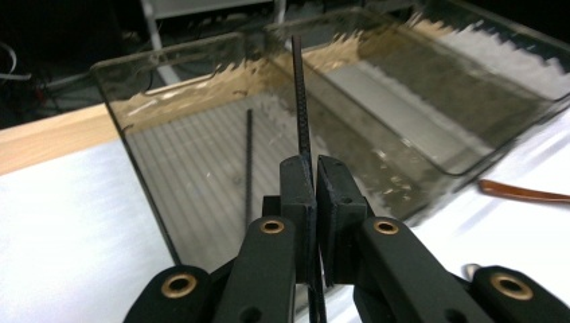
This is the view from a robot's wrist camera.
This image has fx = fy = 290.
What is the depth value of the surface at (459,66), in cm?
About 32.6 cm.
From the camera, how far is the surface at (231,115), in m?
About 0.344 m.
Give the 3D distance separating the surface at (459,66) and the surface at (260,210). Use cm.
About 27.3 cm.
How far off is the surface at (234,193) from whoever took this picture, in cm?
About 27.3 cm.
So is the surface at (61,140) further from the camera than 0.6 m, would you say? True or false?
False.
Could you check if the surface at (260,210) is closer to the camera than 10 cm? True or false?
False.
